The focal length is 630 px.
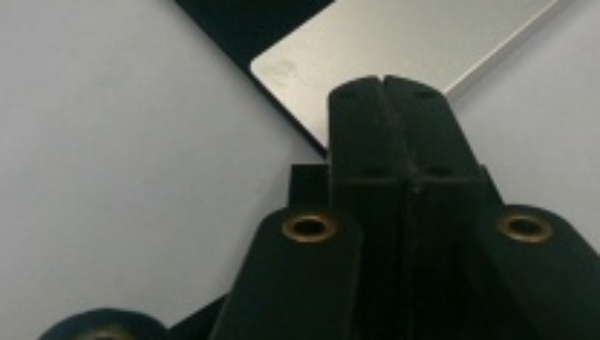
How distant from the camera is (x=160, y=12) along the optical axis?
0.13m

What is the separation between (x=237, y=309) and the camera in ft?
0.21

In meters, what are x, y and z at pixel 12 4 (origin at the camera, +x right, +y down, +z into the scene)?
(-0.060, -0.035, 0.133)

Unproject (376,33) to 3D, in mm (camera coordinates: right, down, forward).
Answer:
(14, -25, 114)

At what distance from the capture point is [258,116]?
0.389ft

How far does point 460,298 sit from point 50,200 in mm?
74

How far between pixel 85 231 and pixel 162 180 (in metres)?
0.02

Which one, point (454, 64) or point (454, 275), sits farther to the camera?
point (454, 64)

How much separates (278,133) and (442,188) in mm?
45

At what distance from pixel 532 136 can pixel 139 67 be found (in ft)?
0.25

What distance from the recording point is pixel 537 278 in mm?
66

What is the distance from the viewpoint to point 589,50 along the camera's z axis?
120 mm

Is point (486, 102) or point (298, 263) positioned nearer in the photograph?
point (298, 263)

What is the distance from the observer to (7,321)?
0.347 feet

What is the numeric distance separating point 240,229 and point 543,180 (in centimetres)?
5.4

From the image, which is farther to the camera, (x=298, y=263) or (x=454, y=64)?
(x=454, y=64)

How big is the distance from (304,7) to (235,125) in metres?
0.03

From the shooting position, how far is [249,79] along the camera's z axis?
0.12m

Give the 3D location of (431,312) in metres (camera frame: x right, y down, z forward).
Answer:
(0.018, 0.019, 0.084)

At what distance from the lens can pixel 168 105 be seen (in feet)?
0.40

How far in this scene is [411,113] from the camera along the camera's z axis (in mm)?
95
